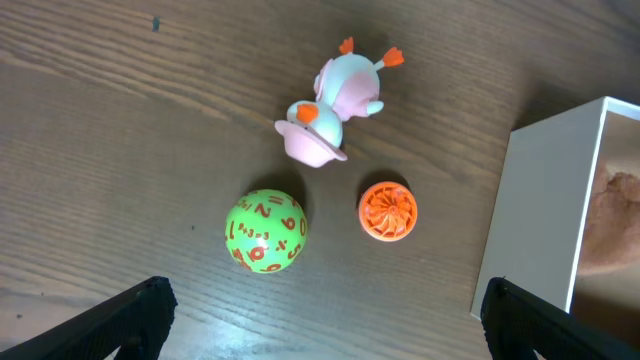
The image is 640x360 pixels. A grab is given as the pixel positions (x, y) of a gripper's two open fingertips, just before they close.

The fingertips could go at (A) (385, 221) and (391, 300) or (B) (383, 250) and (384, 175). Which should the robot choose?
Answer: B

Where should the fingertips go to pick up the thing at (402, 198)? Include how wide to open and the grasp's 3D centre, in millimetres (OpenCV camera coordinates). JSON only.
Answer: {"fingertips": [[381, 174], [384, 251]], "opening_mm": 71, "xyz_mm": [56, 29, 299]}

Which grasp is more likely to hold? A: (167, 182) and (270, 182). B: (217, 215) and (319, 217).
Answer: B

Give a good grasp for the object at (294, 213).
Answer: [[241, 184], [295, 275]]

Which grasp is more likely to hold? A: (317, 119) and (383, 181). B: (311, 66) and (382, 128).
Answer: B

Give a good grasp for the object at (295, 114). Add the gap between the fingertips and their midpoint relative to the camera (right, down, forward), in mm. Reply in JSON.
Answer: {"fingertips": [[304, 78], [372, 134]], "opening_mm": 80, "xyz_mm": [14, -66, 294]}

